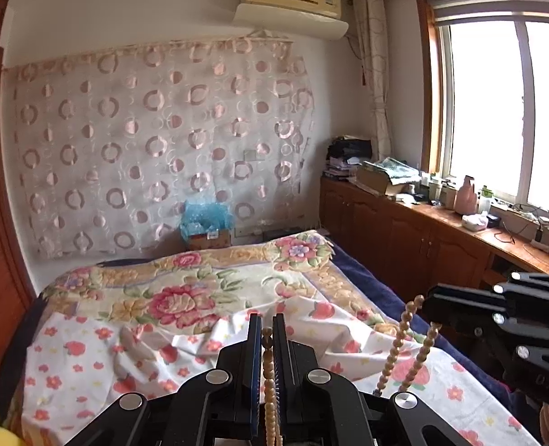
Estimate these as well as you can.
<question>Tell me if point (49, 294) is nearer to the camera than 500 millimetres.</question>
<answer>No</answer>
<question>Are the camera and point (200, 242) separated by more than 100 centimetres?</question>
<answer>Yes</answer>
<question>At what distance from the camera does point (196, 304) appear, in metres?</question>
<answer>1.019 metres</answer>
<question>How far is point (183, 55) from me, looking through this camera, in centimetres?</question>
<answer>160.4 centimetres</answer>
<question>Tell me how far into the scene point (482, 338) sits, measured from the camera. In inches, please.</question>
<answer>4.2 inches</answer>
